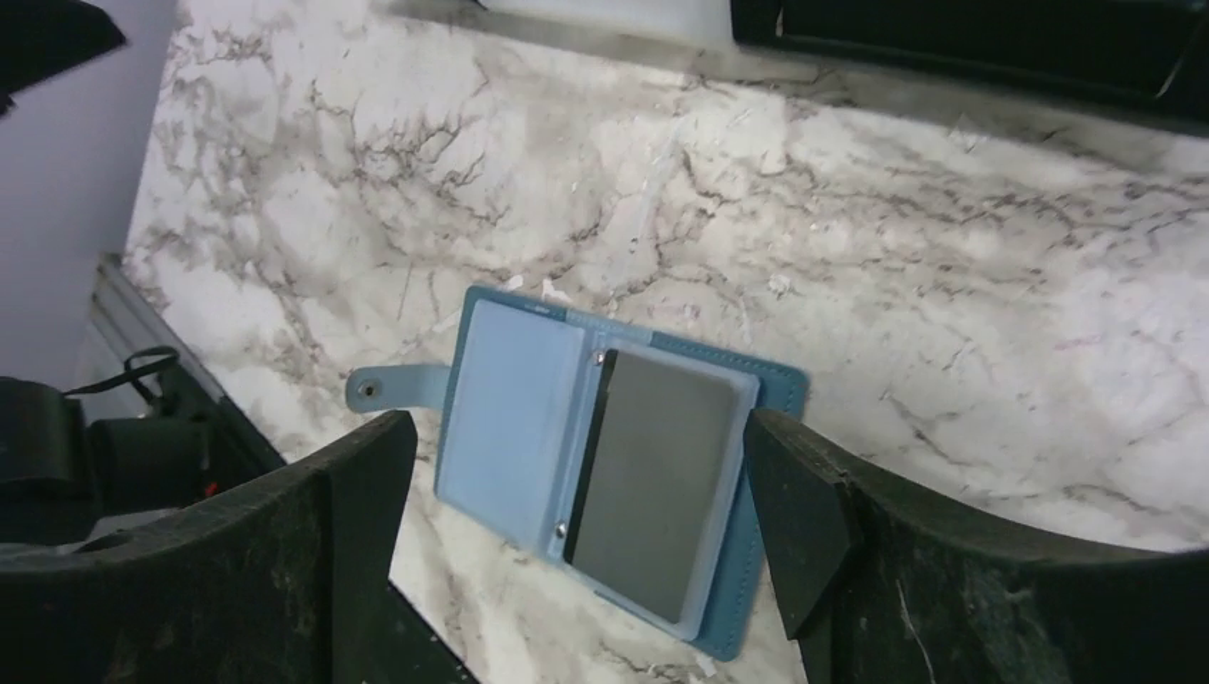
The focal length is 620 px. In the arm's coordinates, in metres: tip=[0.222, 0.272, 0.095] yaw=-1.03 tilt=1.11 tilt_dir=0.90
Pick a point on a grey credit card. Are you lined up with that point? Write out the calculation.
Grey credit card: pixel (665, 406)
Where the gripper would land if lowered vertically: (710, 420)
Offset right in the picture ~ -0.017 m
Offset up in the picture ~ 0.004 m
Picture right, in the arm's axes = (cos(yaw), sin(yaw)) = (cos(-1.03), sin(-1.03)) = (0.515, -0.857)
Picture up, in the arm's axes = (-sin(yaw), cos(yaw)) = (0.857, 0.515)
Move = offset right * picture right + offset up * picture up = -0.017 * (0.515, -0.857) + 0.004 * (0.857, 0.515) = (-0.005, 0.017) m
Target = tip + move = (0.222, 0.272) + (-0.005, 0.017) = (0.217, 0.289) m
Distance to move = sqrt((-0.005)**2 + 0.017**2) = 0.018 m
Lined up (within 0.02 m)? 0.018 < 0.02, so yes
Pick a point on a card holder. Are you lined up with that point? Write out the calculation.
Card holder: pixel (589, 452)
Where the gripper would land if lowered vertically: (710, 420)
Offset right in the picture ~ -0.052 m
Offset up in the picture ~ -0.012 m
Picture right, in the arm's axes = (cos(yaw), sin(yaw)) = (cos(-1.03), sin(-1.03)) = (0.515, -0.857)
Picture up, in the arm's axes = (-sin(yaw), cos(yaw)) = (0.857, 0.515)
Move = offset right * picture right + offset up * picture up = -0.052 * (0.515, -0.857) + (-0.012) * (0.857, 0.515) = (-0.037, 0.038) m
Target = tip + move = (0.222, 0.272) + (-0.037, 0.038) = (0.185, 0.310) m
Distance to move = sqrt((-0.037)**2 + 0.038**2) = 0.053 m
Lined up (within 0.02 m)? 0.053 >= 0.02, so no
